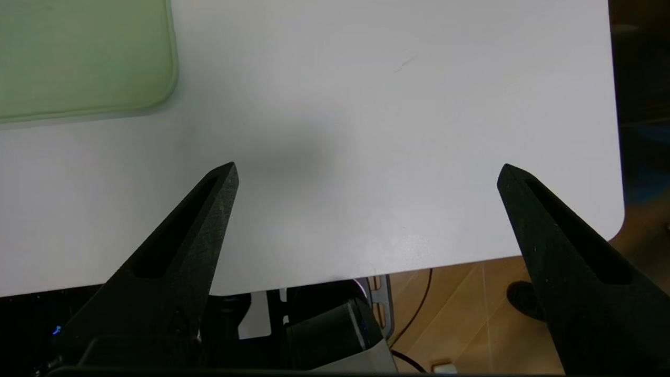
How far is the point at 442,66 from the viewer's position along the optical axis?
1.028 feet

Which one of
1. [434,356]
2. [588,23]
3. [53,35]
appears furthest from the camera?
[434,356]

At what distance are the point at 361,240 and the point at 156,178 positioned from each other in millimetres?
189

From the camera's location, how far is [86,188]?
0.29 metres

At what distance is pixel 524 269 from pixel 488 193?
1.15 meters

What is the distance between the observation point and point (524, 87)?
320mm

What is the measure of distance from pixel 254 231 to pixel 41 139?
195 mm

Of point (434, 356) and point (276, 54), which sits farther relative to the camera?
point (434, 356)

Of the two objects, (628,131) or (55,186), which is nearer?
(55,186)

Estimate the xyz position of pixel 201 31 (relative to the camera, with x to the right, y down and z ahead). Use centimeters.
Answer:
(-11.6, -13.6, 29.7)

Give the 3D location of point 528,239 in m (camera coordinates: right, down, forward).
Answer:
(0.057, 0.015, 0.099)

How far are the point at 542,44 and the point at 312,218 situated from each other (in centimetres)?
27.2

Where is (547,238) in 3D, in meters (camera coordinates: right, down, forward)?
(0.055, 0.013, 0.088)

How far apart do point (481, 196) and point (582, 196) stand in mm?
103

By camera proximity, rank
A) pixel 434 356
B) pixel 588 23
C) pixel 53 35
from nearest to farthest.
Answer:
pixel 53 35, pixel 588 23, pixel 434 356

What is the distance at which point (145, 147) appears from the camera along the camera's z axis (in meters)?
0.30

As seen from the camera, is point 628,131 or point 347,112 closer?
point 347,112

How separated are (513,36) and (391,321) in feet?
1.14

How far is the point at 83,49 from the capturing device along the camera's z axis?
0.948ft

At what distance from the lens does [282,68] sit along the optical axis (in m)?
0.30

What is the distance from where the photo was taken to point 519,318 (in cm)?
129.7

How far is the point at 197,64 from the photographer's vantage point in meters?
0.30

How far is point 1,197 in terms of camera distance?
0.29 meters
